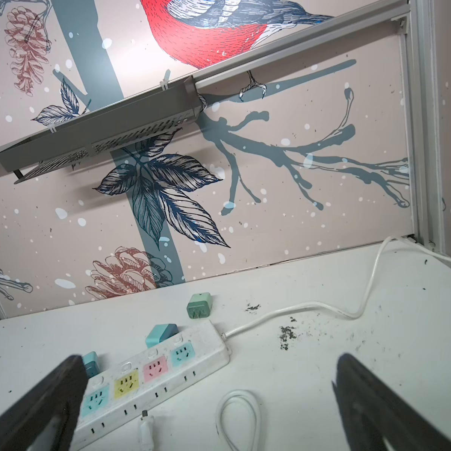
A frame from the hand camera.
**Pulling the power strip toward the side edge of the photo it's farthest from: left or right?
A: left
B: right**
B

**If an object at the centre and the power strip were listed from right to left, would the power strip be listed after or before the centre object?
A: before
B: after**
B

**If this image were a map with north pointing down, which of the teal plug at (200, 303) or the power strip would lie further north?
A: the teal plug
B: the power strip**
B

